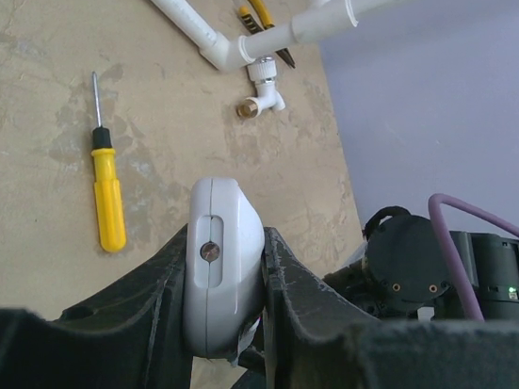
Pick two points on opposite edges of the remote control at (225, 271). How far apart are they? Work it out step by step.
Real size ~ 4.6 cm
Edge pixels: (221, 358), (230, 178)
Size in pixels = sqrt((230 - 221)**2 + (358 - 178)**2) = 180 px
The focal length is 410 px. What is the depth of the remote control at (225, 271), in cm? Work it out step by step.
Distance from the camera = focal length * real size / size in pixels = 410 * 4.6 / 180 = 10.5 cm
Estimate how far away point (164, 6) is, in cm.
41.5
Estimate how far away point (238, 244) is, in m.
0.105
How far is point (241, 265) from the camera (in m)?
0.103
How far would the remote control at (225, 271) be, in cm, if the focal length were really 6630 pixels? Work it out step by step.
Distance from the camera = focal length * real size / size in pixels = 6630 * 4.6 / 180 = 169.4 cm
